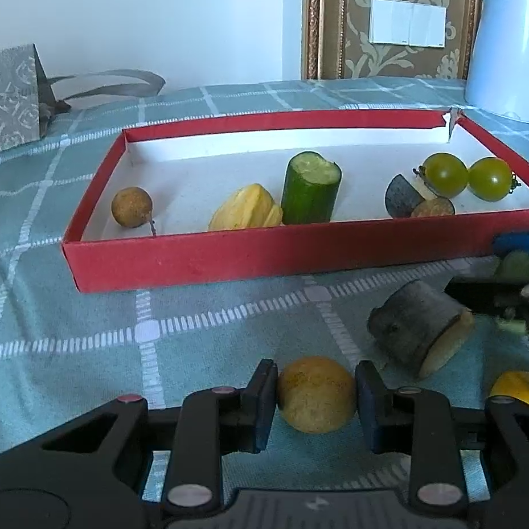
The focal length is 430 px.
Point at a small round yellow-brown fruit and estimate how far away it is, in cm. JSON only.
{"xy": [317, 392], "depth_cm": 13.3}
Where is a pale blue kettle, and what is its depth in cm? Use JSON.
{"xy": [525, 45], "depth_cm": 49.6}
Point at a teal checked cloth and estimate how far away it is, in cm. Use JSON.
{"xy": [8, 322], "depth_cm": 18.5}
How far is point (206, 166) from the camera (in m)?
0.339
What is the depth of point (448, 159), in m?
0.296
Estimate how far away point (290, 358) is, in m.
0.187
